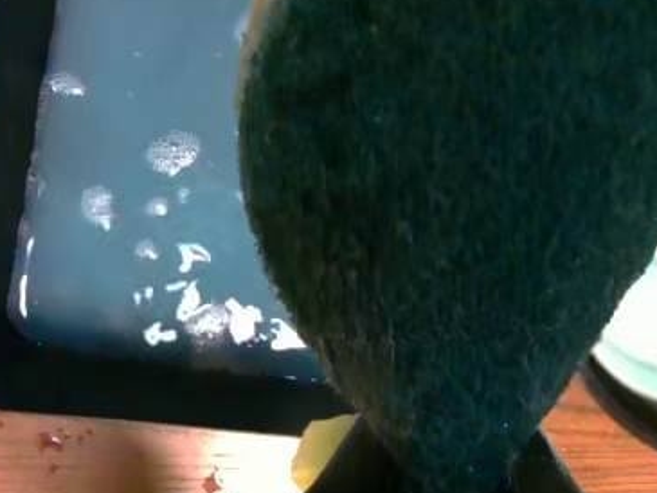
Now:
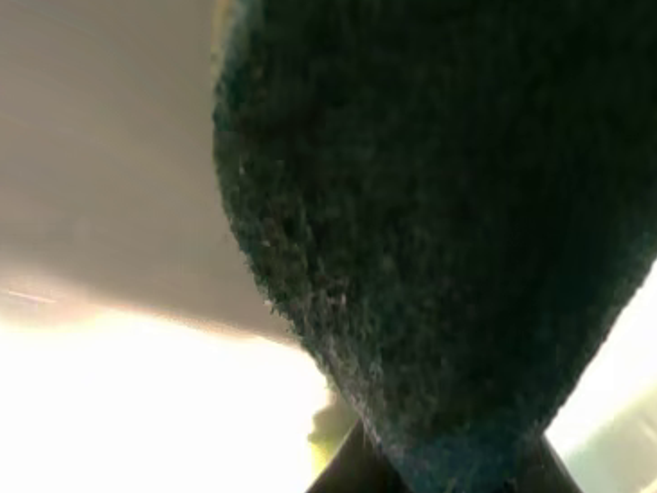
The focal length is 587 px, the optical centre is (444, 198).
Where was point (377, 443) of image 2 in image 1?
on the gripper
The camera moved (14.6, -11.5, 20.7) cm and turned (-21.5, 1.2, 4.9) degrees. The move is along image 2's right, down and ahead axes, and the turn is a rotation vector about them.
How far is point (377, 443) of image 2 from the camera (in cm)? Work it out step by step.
Same point in image 1: it moves with the camera, so can't triangulate
Estimated depth ≈ 6.8 cm
